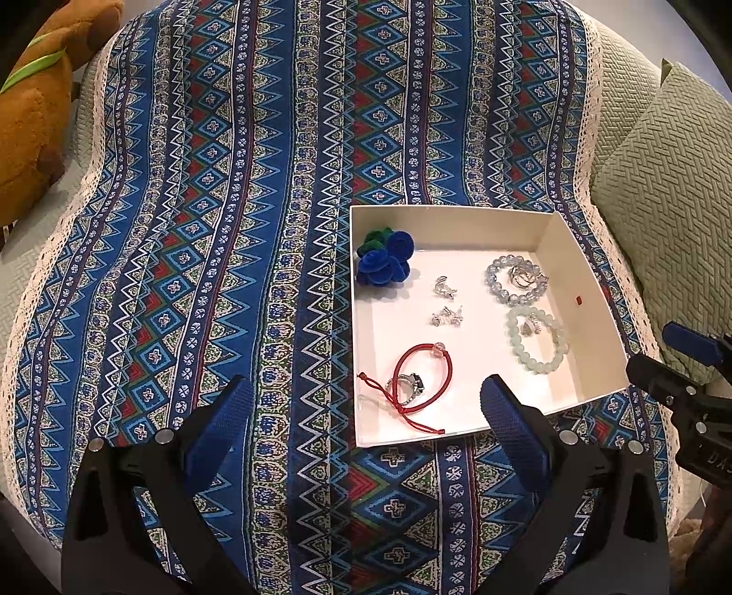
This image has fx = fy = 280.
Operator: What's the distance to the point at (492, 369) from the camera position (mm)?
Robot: 195
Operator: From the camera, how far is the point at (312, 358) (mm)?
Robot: 203
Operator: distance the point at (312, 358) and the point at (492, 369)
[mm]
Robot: 136
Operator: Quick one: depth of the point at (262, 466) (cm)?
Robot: 15.9
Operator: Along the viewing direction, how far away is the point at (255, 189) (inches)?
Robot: 11.4
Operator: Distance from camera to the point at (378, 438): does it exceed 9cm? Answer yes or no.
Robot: yes
